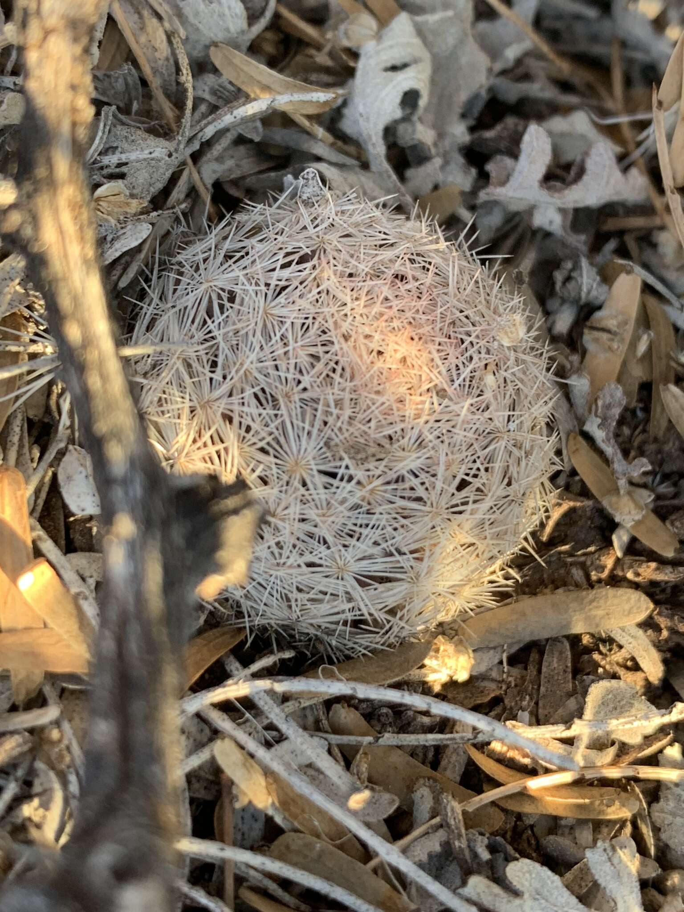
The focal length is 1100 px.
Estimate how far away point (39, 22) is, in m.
0.077
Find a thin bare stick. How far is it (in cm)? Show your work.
Pixel: (383, 697)
Opposite edges: (186, 697), (575, 763)
Span in the image = √((575 − 186)² + (763 − 697)²) = 395 px
True span ≈ 3.3 cm
Depth = focal length × true span ÷ span in the image = 1100 × 3.3 ÷ 395 = 9.2 cm
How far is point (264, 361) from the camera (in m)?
0.086
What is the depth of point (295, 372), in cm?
8.6
